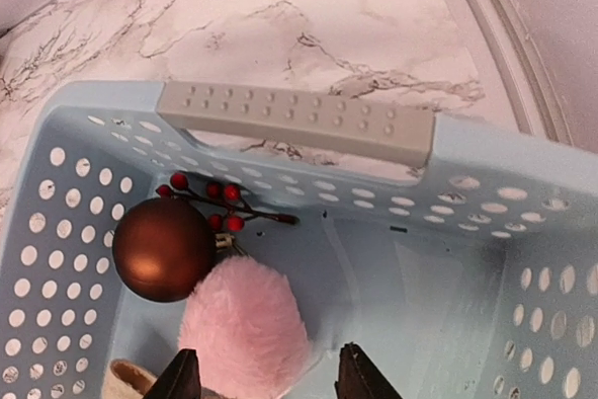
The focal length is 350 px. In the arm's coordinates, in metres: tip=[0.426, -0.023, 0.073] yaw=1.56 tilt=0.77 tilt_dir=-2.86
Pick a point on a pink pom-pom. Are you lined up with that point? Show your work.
Pink pom-pom: at (244, 327)
Going straight down, the gripper lands at: (289, 349)
Error right in the picture ≈ -0.013 m
Error up in the picture ≈ 0.010 m
Picture right, in the arm's axes = (cos(yaw), sin(yaw)) = (cos(1.56), sin(1.56)) = (0.011, 1.000)
Picture up, in the arm's axes = (-sin(yaw), cos(yaw)) = (-1.000, 0.011)
Move = error right × picture right + error up × picture up = -0.013 × (0.011, 1.000) + 0.010 × (-1.000, 0.011) = (-0.010, -0.013) m
Goal = tip + move = (0.426, -0.023) + (-0.010, -0.013) = (0.416, -0.036) m
Distance to move = √((-0.010)² + (-0.013)²) = 0.016 m
Lined up (within 0.02 m)? 0.016 < 0.02, so yes
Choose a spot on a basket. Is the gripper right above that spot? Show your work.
Basket: at (459, 274)
Going straight down, the gripper lands at: (289, 349)
Error right in the picture ≈ 0.072 m
Error up in the picture ≈ 0.024 m
Picture right, in the arm's axes = (cos(yaw), sin(yaw)) = (cos(1.56), sin(1.56)) = (0.011, 1.000)
Picture up, in the arm's axes = (-sin(yaw), cos(yaw)) = (-1.000, 0.011)
Move = error right × picture right + error up × picture up = 0.072 × (0.011, 1.000) + 0.024 × (-1.000, 0.011) = (-0.023, 0.072) m
Goal = tip + move = (0.426, -0.023) + (-0.023, 0.072) = (0.403, 0.049) m
Distance to move = √((-0.023)² + 0.072²) = 0.076 m
Lined up (within 0.02 m)? 0.076 ≥ 0.02, so no
